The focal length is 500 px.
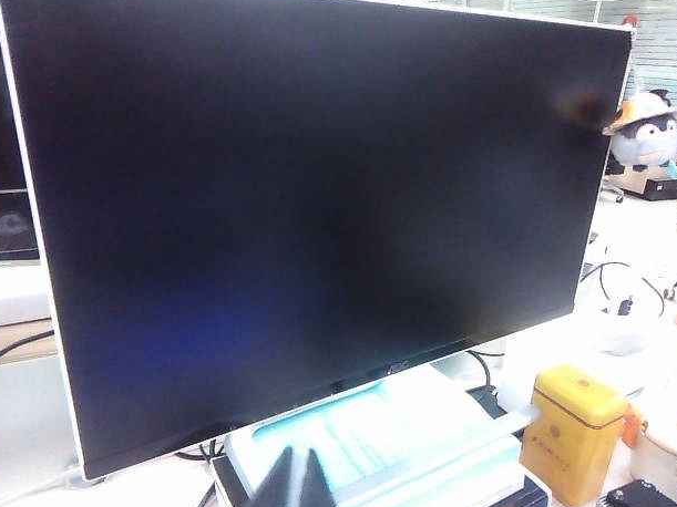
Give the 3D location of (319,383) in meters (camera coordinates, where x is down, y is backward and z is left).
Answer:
(0.112, -0.432, 0.016)

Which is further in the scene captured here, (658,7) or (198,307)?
(658,7)

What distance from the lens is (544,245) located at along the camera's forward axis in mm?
522

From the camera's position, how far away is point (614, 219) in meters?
3.330

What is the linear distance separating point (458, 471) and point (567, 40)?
15.85 inches

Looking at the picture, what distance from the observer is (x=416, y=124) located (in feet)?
1.283

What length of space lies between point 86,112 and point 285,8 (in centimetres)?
13.4

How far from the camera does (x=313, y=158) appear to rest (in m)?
0.358

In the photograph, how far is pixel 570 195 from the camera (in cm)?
51.4

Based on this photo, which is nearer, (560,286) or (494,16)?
(494,16)

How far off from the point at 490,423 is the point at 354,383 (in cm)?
17.2

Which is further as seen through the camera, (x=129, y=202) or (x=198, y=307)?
(x=198, y=307)

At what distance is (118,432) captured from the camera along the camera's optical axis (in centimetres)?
35.5

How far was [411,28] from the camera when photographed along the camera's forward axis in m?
0.362

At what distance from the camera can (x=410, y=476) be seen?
18.09 inches

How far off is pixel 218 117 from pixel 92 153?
76mm

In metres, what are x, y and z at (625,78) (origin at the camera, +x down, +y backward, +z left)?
(-0.173, -0.491, -0.282)

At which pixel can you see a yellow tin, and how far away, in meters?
(566, 431), 0.529 meters
